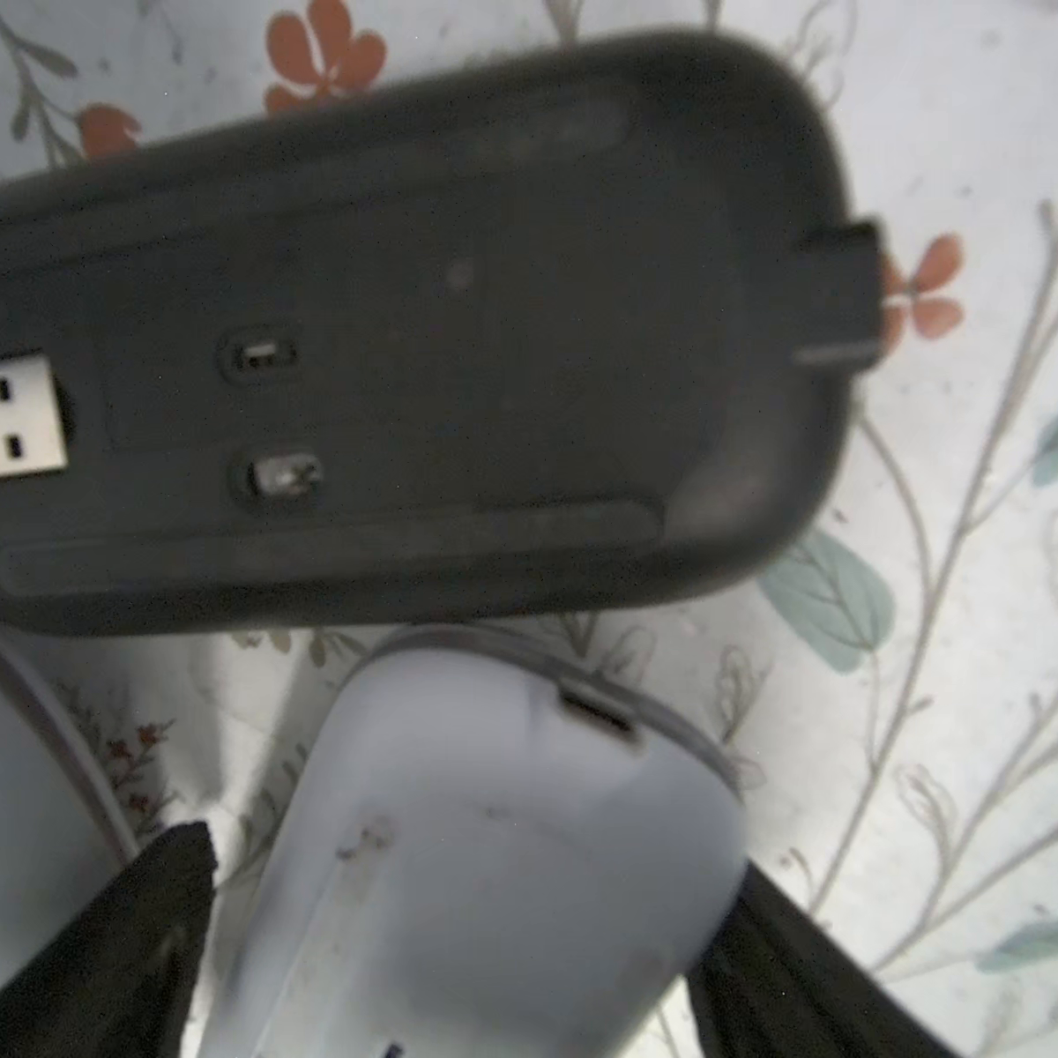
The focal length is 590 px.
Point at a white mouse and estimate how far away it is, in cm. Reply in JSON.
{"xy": [496, 778], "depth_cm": 6.7}
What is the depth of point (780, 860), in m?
0.095
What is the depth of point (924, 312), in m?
0.076
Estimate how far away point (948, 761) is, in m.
0.088
